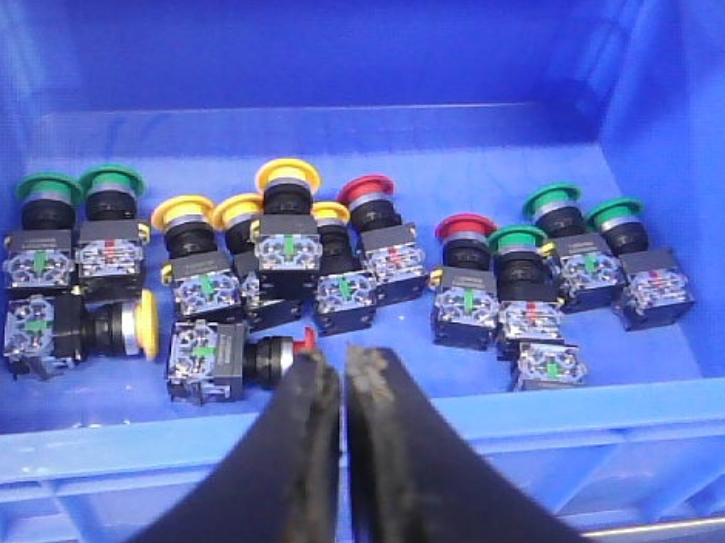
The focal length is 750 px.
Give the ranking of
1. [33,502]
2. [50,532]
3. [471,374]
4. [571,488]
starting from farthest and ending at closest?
1. [471,374]
2. [571,488]
3. [50,532]
4. [33,502]

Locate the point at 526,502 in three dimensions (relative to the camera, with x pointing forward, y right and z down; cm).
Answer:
(7.0, 1.5, 2.1)

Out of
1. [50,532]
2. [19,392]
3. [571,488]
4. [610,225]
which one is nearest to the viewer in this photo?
[50,532]

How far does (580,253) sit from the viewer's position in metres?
0.460

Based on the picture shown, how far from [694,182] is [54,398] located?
0.379 meters

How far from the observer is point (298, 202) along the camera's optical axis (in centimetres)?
42.8

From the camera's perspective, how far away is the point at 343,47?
0.501 meters

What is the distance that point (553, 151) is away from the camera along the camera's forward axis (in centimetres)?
54.9

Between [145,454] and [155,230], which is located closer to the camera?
[145,454]

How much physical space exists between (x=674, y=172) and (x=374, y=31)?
21.0cm

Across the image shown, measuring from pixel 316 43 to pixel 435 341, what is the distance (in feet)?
0.694

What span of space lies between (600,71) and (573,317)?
0.189 m

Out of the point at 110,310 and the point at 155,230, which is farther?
the point at 155,230

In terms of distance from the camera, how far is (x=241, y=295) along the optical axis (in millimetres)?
423

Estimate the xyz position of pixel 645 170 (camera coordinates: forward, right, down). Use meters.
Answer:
(0.500, 0.185, -0.066)

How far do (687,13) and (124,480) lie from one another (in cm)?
39.6

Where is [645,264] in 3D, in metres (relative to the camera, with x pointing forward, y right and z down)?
(0.460, 0.169, -0.005)

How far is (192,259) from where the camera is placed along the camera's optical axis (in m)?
0.426

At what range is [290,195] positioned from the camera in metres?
0.430

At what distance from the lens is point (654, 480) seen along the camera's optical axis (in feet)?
1.187

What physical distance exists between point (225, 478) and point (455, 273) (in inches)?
14.72

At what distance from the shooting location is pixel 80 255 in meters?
0.417

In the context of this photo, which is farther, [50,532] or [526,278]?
[526,278]
